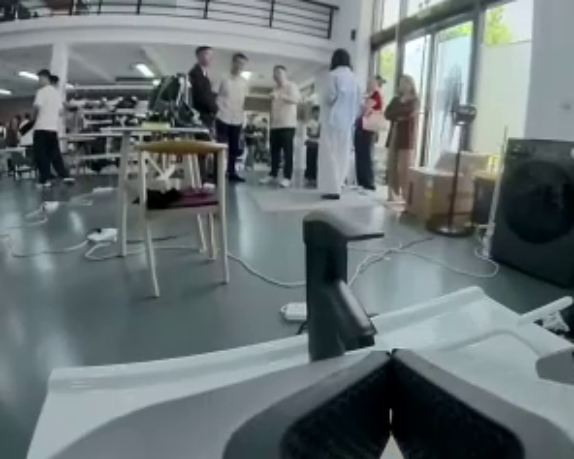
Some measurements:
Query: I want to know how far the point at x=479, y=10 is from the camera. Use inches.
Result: 85.5 inches
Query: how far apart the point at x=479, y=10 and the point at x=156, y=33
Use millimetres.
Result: 4957 millimetres
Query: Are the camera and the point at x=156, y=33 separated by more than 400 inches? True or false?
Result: false
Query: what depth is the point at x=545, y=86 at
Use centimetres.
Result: 151.9 centimetres
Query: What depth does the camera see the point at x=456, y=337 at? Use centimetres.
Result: 35.5 centimetres
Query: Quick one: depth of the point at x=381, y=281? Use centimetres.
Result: 151.3 centimetres
